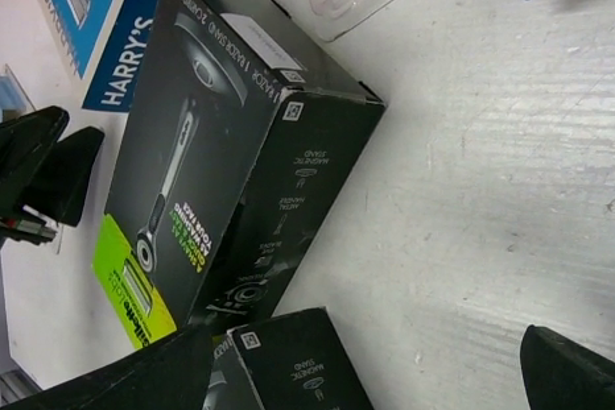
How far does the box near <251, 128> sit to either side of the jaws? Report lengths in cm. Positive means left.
3.9
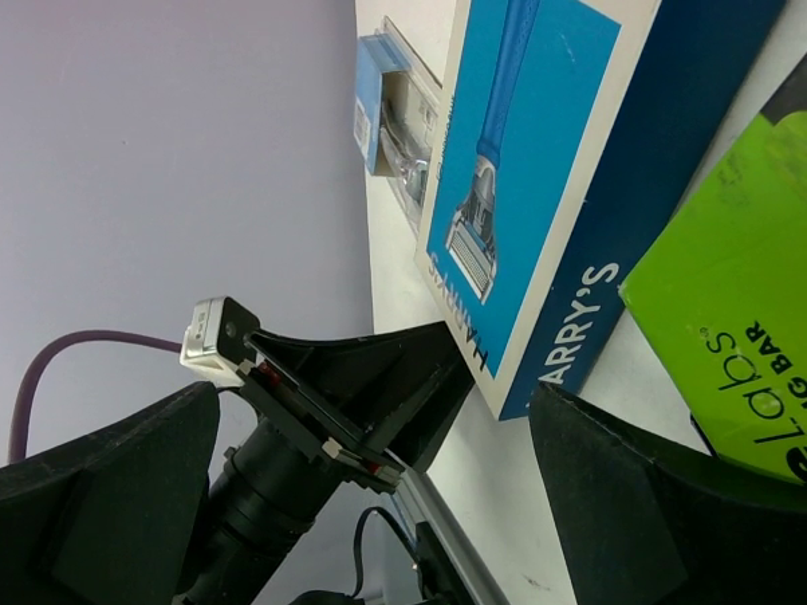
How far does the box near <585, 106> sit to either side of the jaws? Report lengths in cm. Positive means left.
-6.1
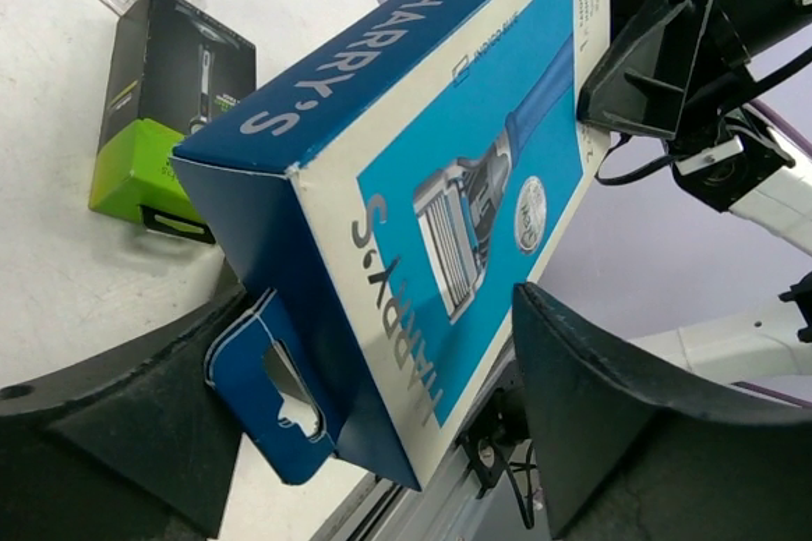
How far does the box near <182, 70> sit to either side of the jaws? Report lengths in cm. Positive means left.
16.8
